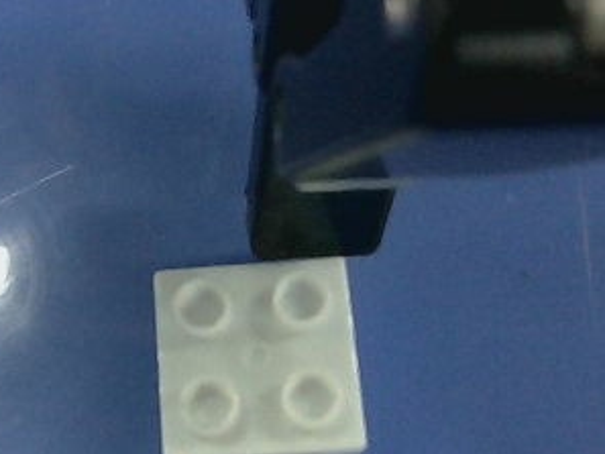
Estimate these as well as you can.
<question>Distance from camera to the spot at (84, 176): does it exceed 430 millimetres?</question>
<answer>No</answer>
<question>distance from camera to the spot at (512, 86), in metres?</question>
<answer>0.056 metres or so.</answer>
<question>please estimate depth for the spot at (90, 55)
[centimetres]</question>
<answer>Depth: 19.4 centimetres.</answer>
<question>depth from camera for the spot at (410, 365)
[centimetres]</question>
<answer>Its depth is about 17.2 centimetres.</answer>
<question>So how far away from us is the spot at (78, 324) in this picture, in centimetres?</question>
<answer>Approximately 17.2 centimetres.</answer>
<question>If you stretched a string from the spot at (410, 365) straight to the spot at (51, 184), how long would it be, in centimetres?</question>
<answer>My estimate is 7.7 centimetres.</answer>
